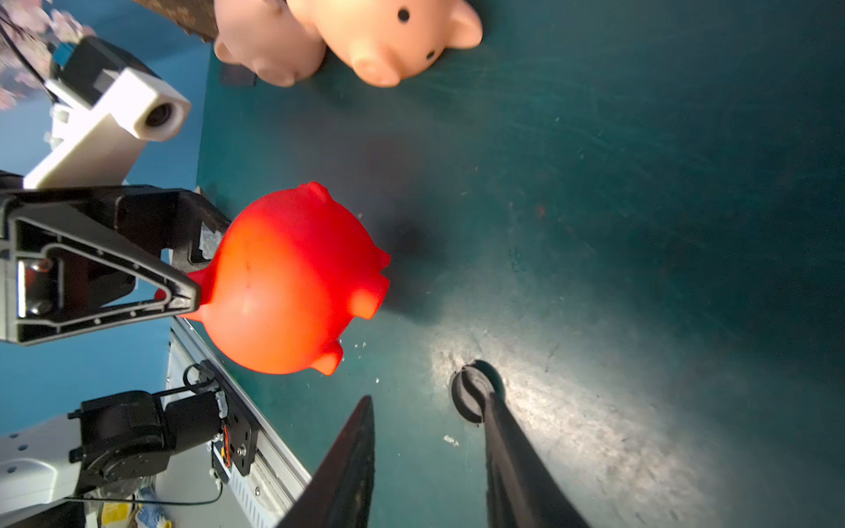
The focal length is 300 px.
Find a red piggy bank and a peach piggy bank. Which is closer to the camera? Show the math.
Red piggy bank: pixel (292, 277), depth ≈ 15.9 cm
Peach piggy bank: pixel (388, 37), depth ≈ 19.1 cm
Compare the depths: 15.9 < 19.1
Closer to the camera: red piggy bank
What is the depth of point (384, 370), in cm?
25.7
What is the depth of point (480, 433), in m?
0.20
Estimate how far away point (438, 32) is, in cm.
19.4
